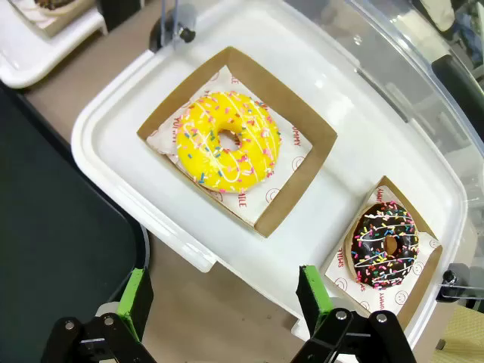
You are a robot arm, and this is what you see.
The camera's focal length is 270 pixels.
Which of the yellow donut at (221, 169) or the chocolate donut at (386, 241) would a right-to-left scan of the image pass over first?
the chocolate donut
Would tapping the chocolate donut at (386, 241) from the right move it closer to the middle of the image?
yes
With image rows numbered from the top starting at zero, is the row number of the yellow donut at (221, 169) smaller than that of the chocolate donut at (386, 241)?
yes
